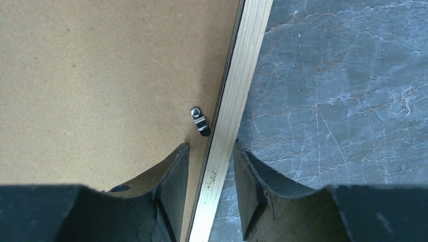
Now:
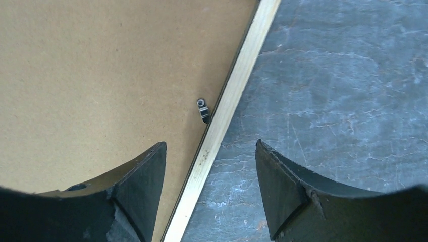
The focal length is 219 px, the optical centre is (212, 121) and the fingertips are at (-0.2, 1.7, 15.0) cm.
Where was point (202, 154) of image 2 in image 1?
[208, 175]
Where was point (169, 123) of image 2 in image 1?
[161, 143]
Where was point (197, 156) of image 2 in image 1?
[202, 180]
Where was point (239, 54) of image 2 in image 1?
[236, 41]
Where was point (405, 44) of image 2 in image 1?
out of view
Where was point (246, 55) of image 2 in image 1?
[246, 40]
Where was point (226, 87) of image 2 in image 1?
[225, 90]
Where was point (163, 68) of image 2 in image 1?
[138, 77]
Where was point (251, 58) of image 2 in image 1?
[254, 42]
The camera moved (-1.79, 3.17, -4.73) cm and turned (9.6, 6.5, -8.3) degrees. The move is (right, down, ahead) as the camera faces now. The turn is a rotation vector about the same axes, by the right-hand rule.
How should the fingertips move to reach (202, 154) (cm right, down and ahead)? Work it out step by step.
Match in image 1: (208, 175)
Lens distortion: small
With the camera's turn undone = (208, 175) rotated by (-9.6, -6.5, 8.3) degrees = (171, 214)
Parallax in y = 214 - 154 = 60 px
Pixels from centre = 214 - 121 = 93 px
Depth = (focal length × move down - pixels from centre × move ahead) / parallax = (219 × 3.17 - 93 × (-4.73)) / 60 = (694.23 - (-439.89)) / 60 = 1134.12 / 60 = 18.9 cm
Right of the camera = (x - centre x) × depth / focal length = (202 - 212) × 18.9 / 219 = -0.9 cm
Down from the camera = (y - centre y) × depth / focal length = (154 - 121) × 18.9 / 219 = 2.8 cm
Offset = (right, down, depth) - fingertips = (-0.9, 2.8, 18.9) - (-0.2, 1.7, 15.0) = (-0.7, 1.1, 3.9) cm
If I closed now, would that point be between the fingertips? no
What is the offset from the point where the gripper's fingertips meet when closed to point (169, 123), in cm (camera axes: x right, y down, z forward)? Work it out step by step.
Match in image 1: (161, 143)
Lens distortion: small
With the camera's turn undone = (161, 143) rotated by (-9.6, -6.5, 8.3) degrees = (126, 172)
Parallax in y = 172 - 123 = 49 px
Pixels from centre = 172 - 121 = 51 px
Depth = (focal length × move down - pixels from centre × move ahead) / parallax = (219 × 3.17 - 51 × (-4.73)) / 49 = (694.23 - (-241.23)) / 49 = 935.46 / 49 = 19.1 cm
Right of the camera = (x - centre x) × depth / focal length = (169 - 212) × 19.1 / 219 = -3.8 cm
Down from the camera = (y - centre y) × depth / focal length = (123 - 121) × 19.1 / 219 = 0.2 cm
Offset = (right, down, depth) - fingertips = (-3.8, 0.2, 19.1) - (-0.2, 1.7, 15.0) = (-3.6, -1.5, 4.1) cm
If I closed now, would that point be between the fingertips? no
